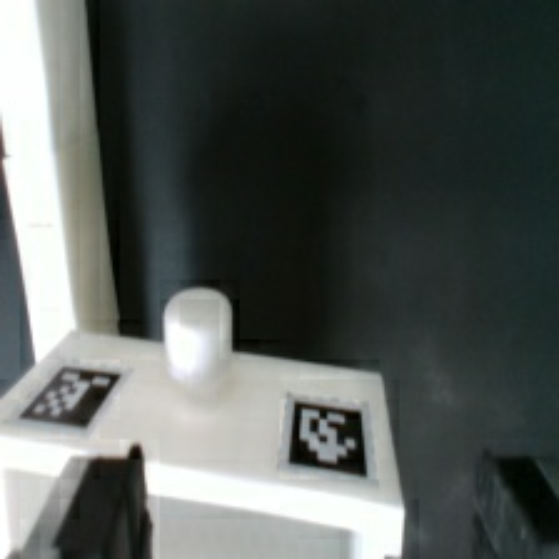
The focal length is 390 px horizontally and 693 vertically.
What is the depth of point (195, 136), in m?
0.170
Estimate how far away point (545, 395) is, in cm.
17.4
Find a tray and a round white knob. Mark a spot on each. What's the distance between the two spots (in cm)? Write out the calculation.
Tray: pixel (225, 420), depth ≈ 11.2 cm
Round white knob: pixel (200, 338), depth ≈ 10.3 cm
Offset across the image ≈ 1.5 cm
Depth offset = 11.2 - 10.3 = 0.9 cm
Total distance = sqrt(offset across the image^2 + depth offset^2) = sqrt(1.5^2 + 0.9^2) = 1.7 cm
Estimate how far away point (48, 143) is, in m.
0.148
